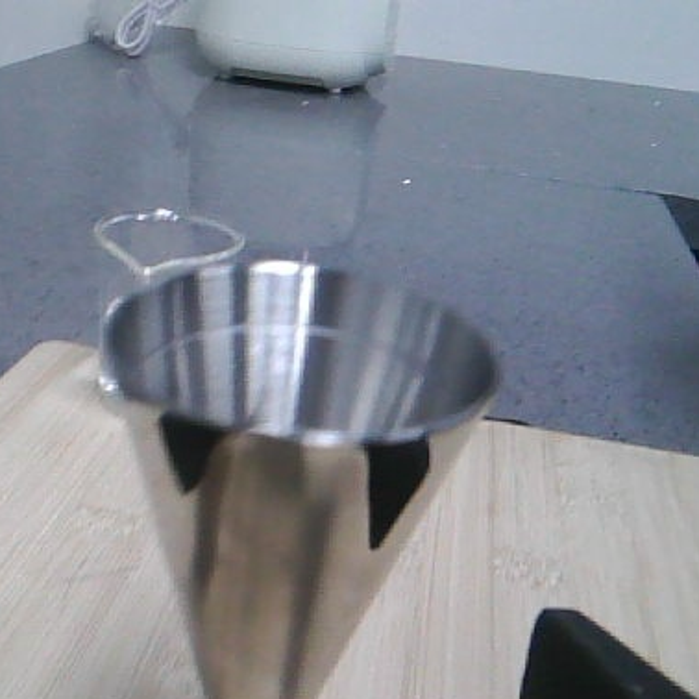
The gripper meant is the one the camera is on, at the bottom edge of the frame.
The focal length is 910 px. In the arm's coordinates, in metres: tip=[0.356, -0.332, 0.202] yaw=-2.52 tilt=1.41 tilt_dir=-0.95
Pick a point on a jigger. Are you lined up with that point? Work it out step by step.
Jigger: pixel (300, 398)
Spot straight below the gripper: (247, 666)
Error right in the image ~ 0.006 m
Error up in the image ~ 0.028 m
Image right, in the arm's axes = (cos(yaw), sin(yaw)) = (cos(-2.52), sin(-2.52)) = (-0.813, -0.582)
Image up, in the arm's axes = (-sin(yaw), cos(yaw)) = (0.582, -0.813)
Move = error right * image right + error up * image up = 0.006 * (-0.813, -0.582) + 0.028 * (0.582, -0.813) = (0.011, -0.026) m
New position = tip + move = (0.356, -0.332) + (0.011, -0.026) = (0.367, -0.358) m
Length of the move = sqrt(0.011**2 + (-0.026)**2) = 0.028 m
Lined up (within 0.02 m)? 0.028 >= 0.02, so no
